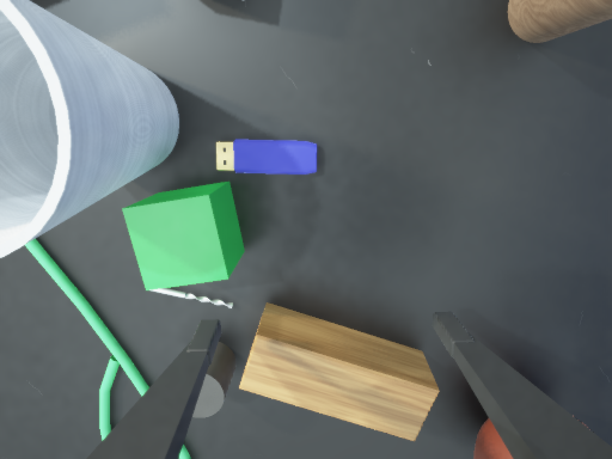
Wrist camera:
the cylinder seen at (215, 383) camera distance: 20.6 cm
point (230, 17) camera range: 18.7 cm
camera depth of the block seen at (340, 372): 19.4 cm
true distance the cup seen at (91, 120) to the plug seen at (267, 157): 9.7 cm
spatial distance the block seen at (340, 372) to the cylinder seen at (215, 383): 6.6 cm
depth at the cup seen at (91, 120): 10.7 cm
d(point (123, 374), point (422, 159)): 21.8 cm
